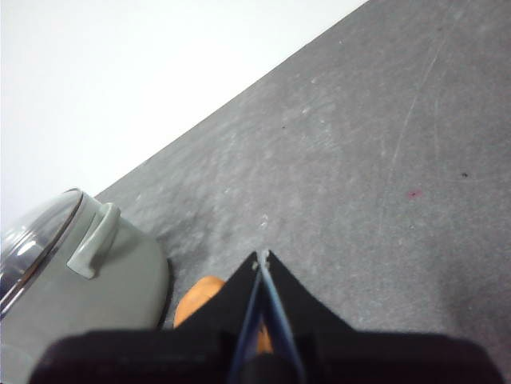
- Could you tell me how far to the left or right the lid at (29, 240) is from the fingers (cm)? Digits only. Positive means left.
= 28.9
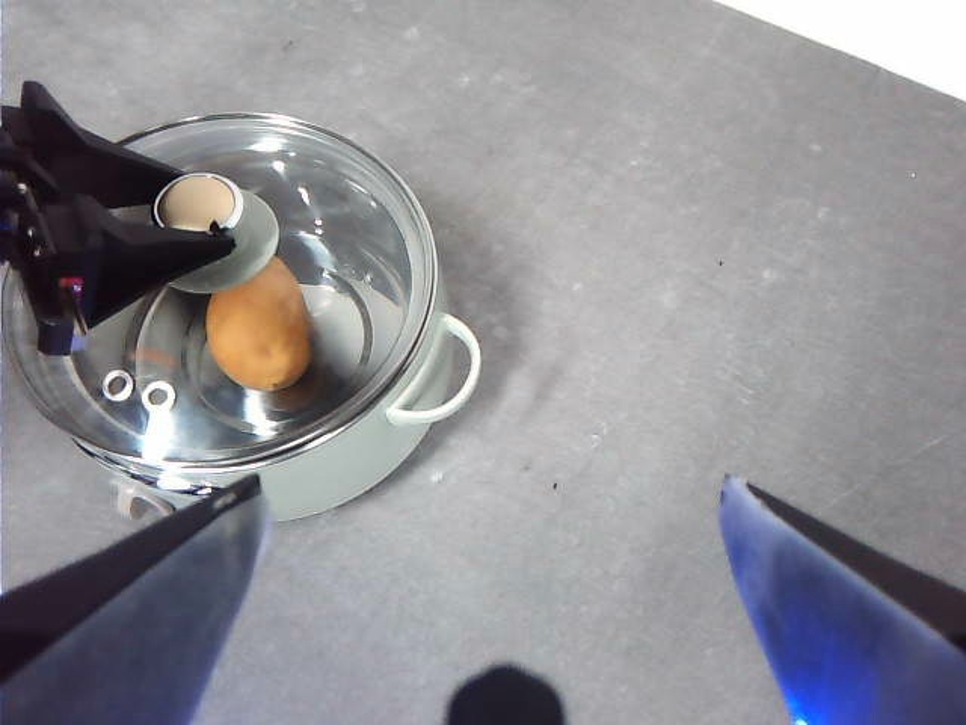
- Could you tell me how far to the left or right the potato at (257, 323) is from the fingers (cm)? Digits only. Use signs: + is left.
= 14.6
